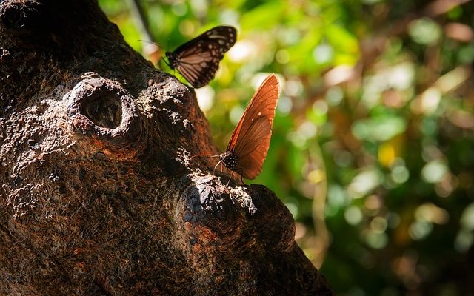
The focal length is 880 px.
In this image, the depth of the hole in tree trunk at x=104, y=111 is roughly 0.36 m.
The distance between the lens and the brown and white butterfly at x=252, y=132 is 0.40 m.
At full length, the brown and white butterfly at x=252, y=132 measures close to 0.05 m.
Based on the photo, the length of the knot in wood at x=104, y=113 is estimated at 0.03 m.
